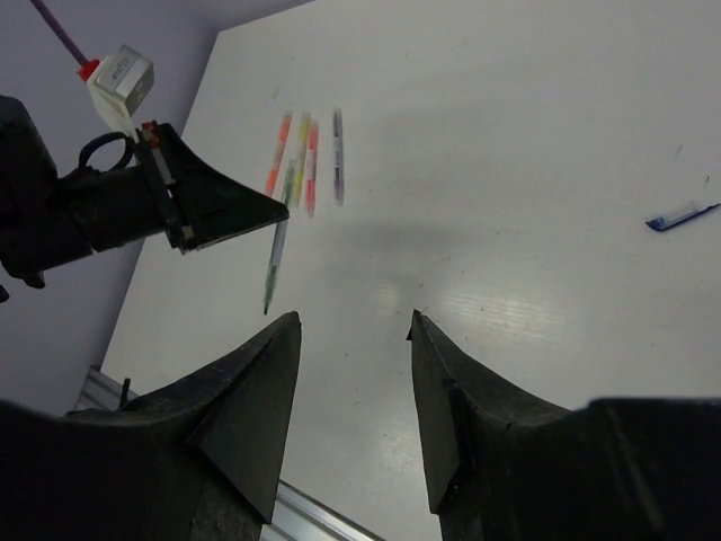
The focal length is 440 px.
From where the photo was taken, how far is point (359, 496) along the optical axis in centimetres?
44.5

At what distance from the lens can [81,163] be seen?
333 millimetres

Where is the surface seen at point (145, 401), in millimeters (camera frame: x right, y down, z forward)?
(-39, 23, 76)

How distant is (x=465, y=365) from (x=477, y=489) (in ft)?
0.12

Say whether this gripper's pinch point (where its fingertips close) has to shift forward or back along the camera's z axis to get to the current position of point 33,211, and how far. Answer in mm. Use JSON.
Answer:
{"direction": "forward", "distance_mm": 145}

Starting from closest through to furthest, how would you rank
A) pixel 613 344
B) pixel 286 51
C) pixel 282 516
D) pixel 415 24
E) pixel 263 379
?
1. pixel 263 379
2. pixel 613 344
3. pixel 282 516
4. pixel 415 24
5. pixel 286 51

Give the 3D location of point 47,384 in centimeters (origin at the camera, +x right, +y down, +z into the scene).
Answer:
(-55.1, 20.0, 74.8)

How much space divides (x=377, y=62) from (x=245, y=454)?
0.61 meters

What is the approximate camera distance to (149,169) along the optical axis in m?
0.33

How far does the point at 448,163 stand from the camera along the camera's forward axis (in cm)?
49.5

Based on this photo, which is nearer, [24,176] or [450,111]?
[24,176]

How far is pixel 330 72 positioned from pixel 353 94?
72 millimetres

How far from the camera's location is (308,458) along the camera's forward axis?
1.614ft

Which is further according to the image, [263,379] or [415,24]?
[415,24]

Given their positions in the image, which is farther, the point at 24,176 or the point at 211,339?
the point at 211,339

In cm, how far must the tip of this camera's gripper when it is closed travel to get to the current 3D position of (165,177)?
25.4

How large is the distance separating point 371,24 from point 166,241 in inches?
19.55

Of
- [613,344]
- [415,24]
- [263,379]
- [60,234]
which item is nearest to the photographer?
[263,379]

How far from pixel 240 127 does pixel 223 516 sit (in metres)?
0.75

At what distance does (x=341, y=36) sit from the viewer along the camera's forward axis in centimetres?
66.4

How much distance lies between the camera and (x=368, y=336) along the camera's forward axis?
491mm

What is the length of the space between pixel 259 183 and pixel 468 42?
35.2 centimetres

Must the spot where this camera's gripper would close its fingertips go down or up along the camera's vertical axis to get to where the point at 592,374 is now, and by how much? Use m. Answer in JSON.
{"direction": "down", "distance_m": 0.069}

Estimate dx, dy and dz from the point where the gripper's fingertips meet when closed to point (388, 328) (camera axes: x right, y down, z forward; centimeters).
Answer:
(2.5, 4.7, 33.1)

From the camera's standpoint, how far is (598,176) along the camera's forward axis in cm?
40.1

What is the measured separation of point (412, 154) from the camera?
52.6 centimetres

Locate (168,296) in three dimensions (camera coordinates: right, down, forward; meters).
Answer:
(-0.334, 0.048, 0.731)
